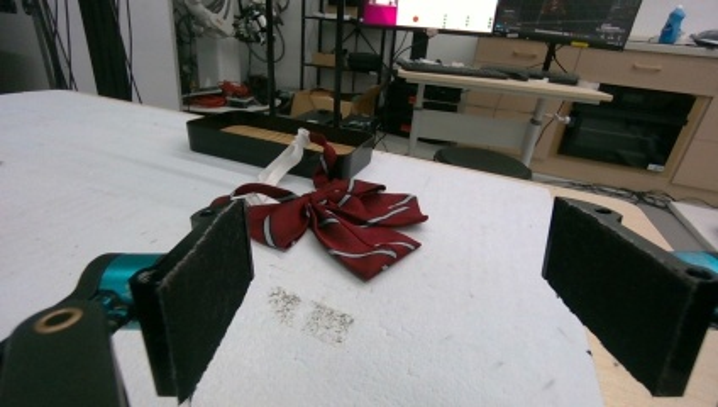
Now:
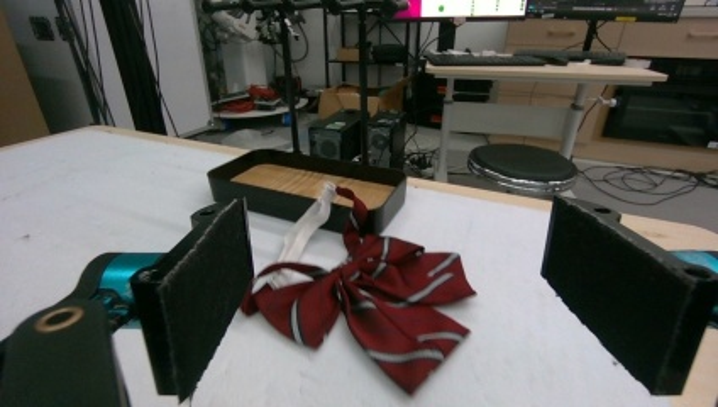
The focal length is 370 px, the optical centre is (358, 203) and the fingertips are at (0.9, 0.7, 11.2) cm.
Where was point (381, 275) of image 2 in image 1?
[346, 203]
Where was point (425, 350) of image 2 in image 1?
[381, 249]
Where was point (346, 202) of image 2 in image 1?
[317, 148]
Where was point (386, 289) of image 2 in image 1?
[350, 212]
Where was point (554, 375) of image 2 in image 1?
[488, 274]
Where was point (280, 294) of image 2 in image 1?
[254, 210]
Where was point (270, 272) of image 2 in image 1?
[244, 193]
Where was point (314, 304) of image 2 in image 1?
[284, 218]
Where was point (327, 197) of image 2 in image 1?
[301, 142]
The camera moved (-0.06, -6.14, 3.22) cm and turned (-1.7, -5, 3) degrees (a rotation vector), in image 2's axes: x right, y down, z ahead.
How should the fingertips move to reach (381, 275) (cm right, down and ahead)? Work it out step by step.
In image 1: (346, 203)
Lens distortion: small
Corrected for the turn = (346, 203) rotated by (1.7, 5, -3) degrees = (378, 192)
Shift in y = 192 - 275 = -83 px
Pixels from centre = 192 - 203 = -11 px
Depth = (focal length * move down - pixels from centre * move ahead) / shift = (370 * (-6.14) - (-11) * 3.22) / (-83) = (-2271.8 - (-35.42)) / (-83) = -2236.38 / (-83) = 26.9 cm
Right of the camera = (x - centre x) * depth / focal length = (381 - 358) * 26.9 / 370 = 1.7 cm
Down from the camera = (y - centre y) * depth / focal length = (275 - 203) * 26.9 / 370 = 5.2 cm
From the fingertips = (right, down, depth) - fingertips = (1.7, 5.2, 26.9) - (0.9, 0.7, 11.2) = (0.8, 4.5, 15.7) cm
Is that point where the fingertips would close? no
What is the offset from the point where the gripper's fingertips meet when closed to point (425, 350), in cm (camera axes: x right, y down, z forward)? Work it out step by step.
In image 1: (381, 249)
Lens distortion: small
Corrected for the turn = (381, 249) rotated by (1.7, 5, -3) degrees = (416, 236)
Shift in y = 236 - 350 = -114 px
Pixels from centre = 236 - 203 = 33 px
Depth = (focal length * move down - pixels from centre * move ahead) / shift = (370 * (-6.14) - 33 * 3.22) / (-114) = (-2271.8 - 106.26) / (-114) = -2378.06 / (-114) = 20.9 cm
Right of the camera = (x - centre x) * depth / focal length = (425 - 358) * 20.9 / 370 = 3.8 cm
Down from the camera = (y - centre y) * depth / focal length = (350 - 203) * 20.9 / 370 = 8.3 cm
From the fingertips = (right, down, depth) - fingertips = (3.8, 8.3, 20.9) - (0.9, 0.7, 11.2) = (2.9, 7.6, 9.7) cm
Is that point where the fingertips would close? no
